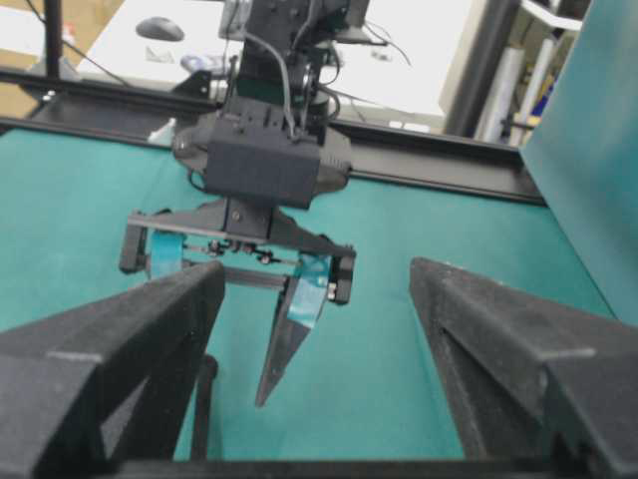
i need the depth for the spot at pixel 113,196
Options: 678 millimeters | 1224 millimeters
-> 678 millimeters
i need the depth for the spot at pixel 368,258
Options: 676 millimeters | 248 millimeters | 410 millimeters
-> 676 millimeters
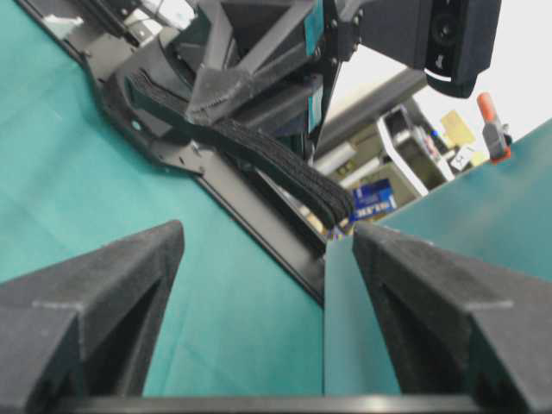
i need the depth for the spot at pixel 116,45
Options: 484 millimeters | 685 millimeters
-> 685 millimeters
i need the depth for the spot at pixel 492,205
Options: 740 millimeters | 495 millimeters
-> 740 millimeters
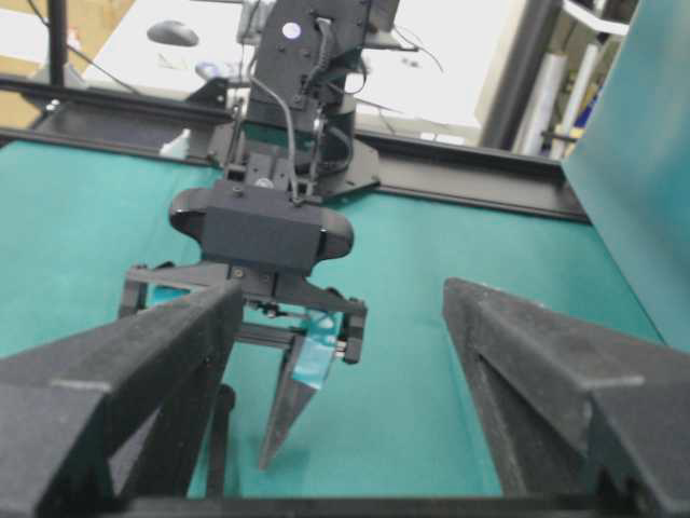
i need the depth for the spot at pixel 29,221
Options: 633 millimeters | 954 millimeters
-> 633 millimeters
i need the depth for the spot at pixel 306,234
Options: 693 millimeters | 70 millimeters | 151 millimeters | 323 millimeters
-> 323 millimeters
